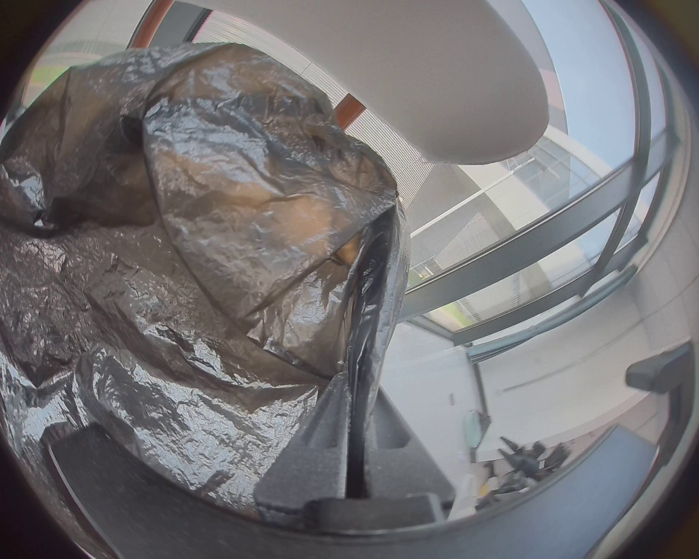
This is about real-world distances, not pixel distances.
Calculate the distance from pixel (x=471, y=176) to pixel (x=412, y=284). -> 69.3 centimeters
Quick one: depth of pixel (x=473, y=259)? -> 92.7 centimeters
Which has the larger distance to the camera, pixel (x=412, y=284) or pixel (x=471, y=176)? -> pixel (x=412, y=284)
